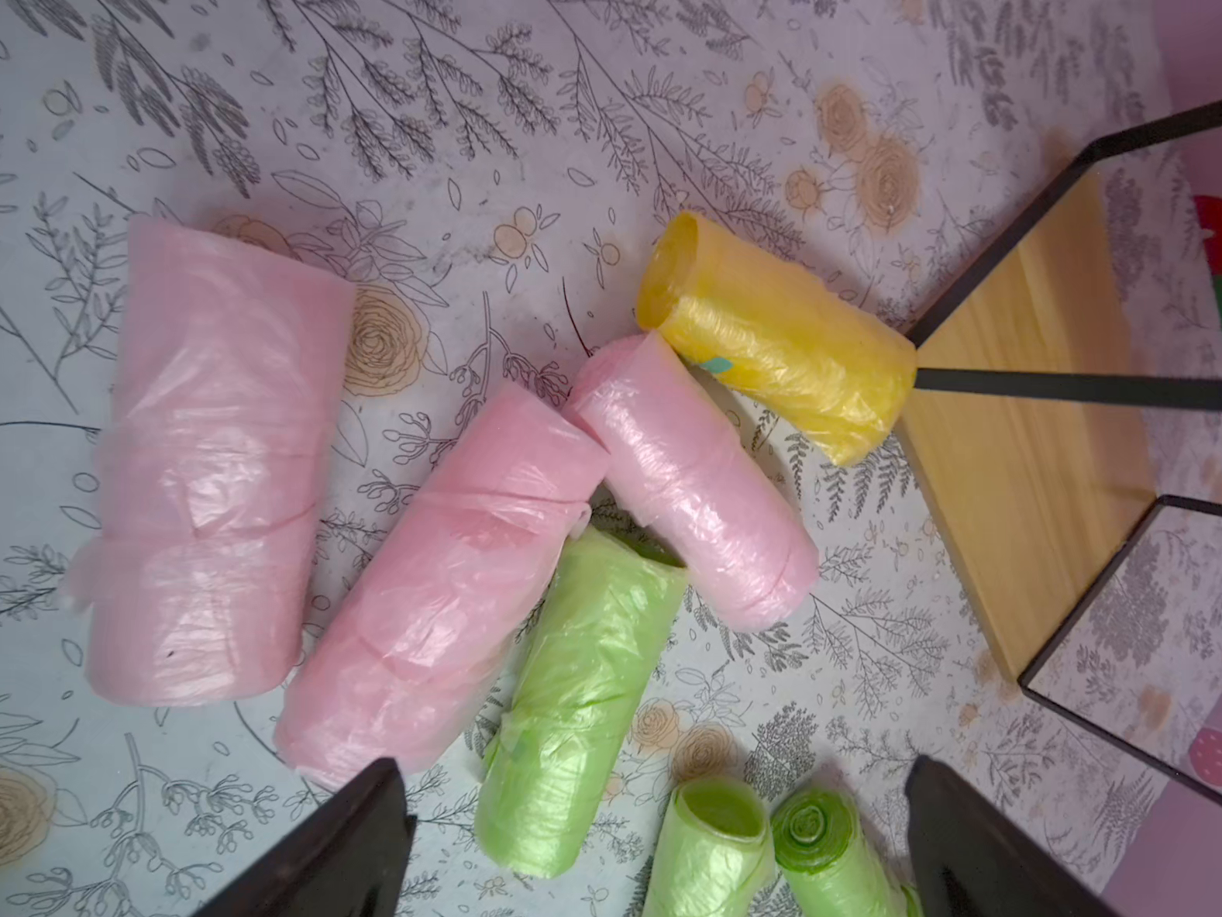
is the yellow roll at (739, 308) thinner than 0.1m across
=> yes
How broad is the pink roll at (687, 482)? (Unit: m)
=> Best guess: 0.052m.
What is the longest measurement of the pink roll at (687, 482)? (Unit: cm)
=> close to 14.0cm
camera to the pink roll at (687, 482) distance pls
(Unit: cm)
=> Close to 21.4cm.
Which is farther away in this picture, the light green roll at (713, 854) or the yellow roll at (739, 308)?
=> It would be the light green roll.
